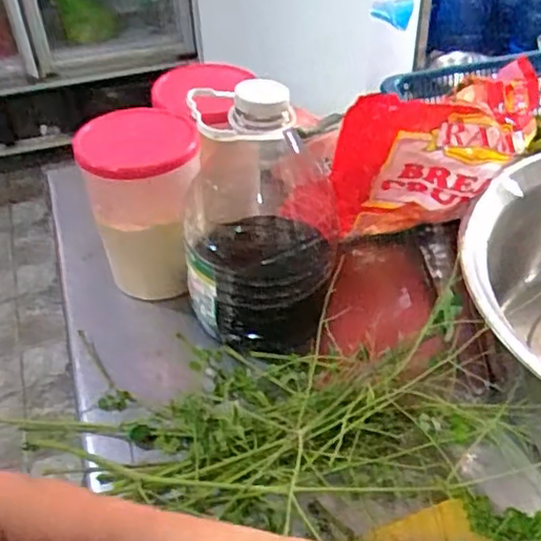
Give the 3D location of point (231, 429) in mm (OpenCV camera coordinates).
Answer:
(-35, 144, 582)

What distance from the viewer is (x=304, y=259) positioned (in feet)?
2.07

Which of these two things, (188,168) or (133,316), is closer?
(188,168)

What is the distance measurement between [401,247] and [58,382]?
1.27 metres

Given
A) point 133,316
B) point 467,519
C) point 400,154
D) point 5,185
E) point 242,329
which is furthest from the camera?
point 5,185

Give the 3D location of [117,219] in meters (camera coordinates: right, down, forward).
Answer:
(-0.164, -0.055, 0.693)

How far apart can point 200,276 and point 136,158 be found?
13.3 centimetres

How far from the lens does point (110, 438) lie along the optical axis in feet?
2.05

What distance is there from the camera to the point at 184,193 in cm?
68.2

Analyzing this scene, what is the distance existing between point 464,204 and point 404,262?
142 millimetres

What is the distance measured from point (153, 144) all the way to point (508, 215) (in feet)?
1.36

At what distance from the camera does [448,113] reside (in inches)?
23.77

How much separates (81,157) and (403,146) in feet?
1.04

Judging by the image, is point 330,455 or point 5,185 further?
point 5,185

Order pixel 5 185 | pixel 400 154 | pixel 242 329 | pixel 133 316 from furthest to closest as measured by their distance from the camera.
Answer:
pixel 5 185
pixel 133 316
pixel 242 329
pixel 400 154

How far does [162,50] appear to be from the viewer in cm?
233.3

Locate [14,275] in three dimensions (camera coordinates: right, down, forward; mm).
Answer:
(-850, 18, 2150)

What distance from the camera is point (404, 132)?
1.946ft

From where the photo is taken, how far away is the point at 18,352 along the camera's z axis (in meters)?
1.85

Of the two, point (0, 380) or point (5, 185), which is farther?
point (5, 185)

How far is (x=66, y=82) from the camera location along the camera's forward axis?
235.1cm

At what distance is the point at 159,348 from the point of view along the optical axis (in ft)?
2.35

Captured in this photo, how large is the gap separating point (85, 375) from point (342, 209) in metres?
0.33
